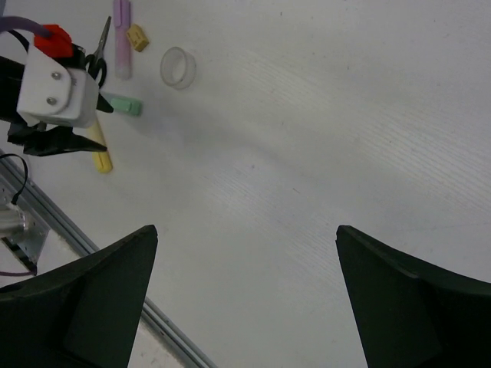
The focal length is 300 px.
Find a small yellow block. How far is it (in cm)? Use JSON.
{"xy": [136, 37], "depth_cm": 43.9}
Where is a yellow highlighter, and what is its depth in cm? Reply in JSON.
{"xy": [101, 159], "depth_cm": 48.0}
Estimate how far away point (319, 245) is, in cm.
35.0
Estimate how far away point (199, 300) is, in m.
0.426
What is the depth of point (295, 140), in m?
0.357
